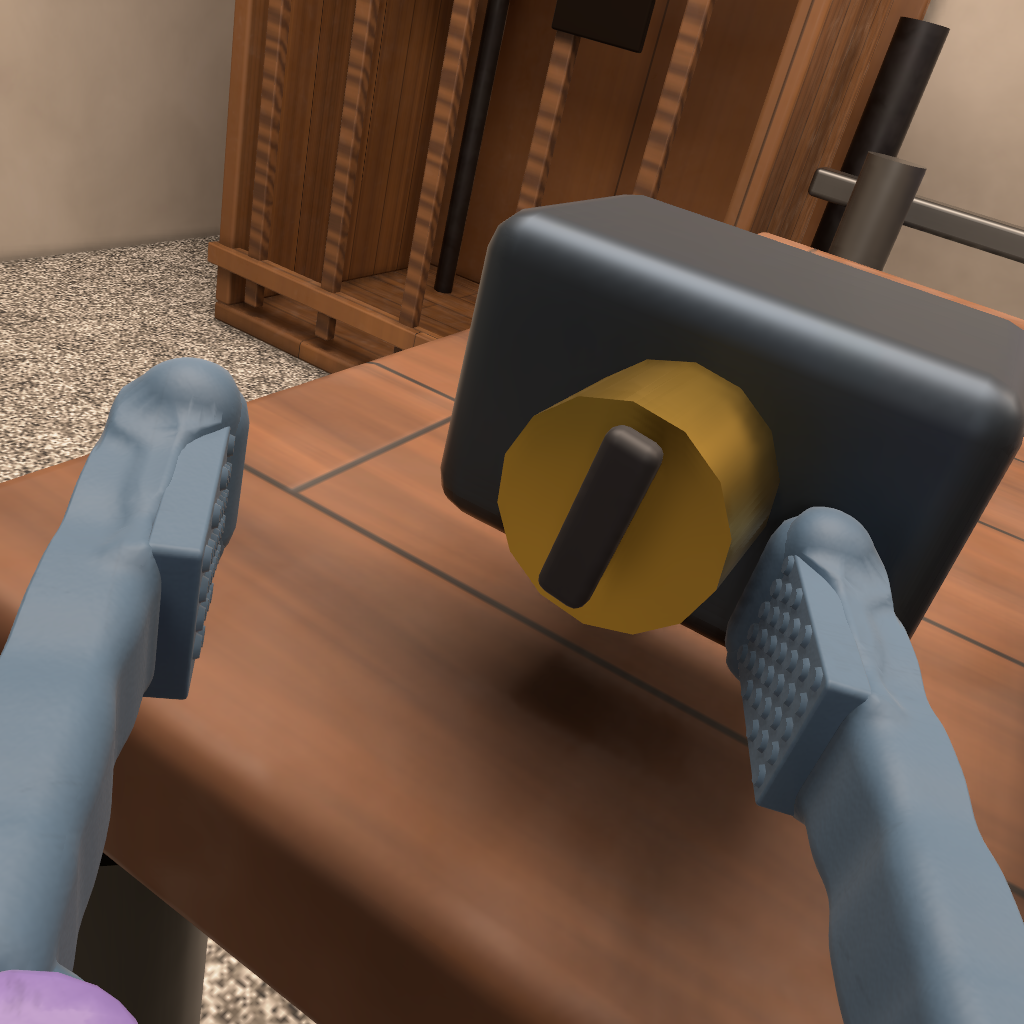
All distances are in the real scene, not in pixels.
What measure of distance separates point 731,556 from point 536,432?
32 mm

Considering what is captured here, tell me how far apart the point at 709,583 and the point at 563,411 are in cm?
3.1

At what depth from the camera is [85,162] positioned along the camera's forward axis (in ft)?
7.96

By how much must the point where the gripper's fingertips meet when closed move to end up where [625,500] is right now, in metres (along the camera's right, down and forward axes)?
(0.016, -0.003, -0.018)

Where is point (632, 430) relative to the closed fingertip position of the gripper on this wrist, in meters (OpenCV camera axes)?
(0.016, -0.012, -0.019)

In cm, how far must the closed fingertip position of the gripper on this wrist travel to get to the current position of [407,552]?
9.5

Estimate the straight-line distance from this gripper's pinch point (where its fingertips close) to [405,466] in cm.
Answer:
13.3

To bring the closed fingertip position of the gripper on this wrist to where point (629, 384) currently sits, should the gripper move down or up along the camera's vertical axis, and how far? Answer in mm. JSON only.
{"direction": "up", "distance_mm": 20}

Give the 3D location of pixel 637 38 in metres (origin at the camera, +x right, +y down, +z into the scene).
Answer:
(0.218, -0.822, 1.572)

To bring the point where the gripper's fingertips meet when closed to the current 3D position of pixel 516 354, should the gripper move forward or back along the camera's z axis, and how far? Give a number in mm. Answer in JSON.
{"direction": "forward", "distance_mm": 20}

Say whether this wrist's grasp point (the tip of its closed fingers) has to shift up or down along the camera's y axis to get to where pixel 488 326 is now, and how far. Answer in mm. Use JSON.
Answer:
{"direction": "up", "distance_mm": 34}

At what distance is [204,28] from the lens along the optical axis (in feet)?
8.41

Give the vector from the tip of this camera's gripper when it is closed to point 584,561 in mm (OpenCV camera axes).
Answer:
(11, 5, -12)

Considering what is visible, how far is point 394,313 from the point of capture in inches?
99.95

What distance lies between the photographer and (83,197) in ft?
8.09

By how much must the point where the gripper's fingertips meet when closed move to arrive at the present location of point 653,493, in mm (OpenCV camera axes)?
(20, -4, -12)

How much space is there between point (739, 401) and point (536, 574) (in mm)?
40

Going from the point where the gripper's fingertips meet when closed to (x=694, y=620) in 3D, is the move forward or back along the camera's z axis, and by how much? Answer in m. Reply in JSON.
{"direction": "forward", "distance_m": 0.021}

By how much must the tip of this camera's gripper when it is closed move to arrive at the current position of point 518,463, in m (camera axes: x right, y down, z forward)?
(0.002, -0.009, -0.003)

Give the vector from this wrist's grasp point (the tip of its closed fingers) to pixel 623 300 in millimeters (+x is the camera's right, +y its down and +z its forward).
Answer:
(19, -35, 7)
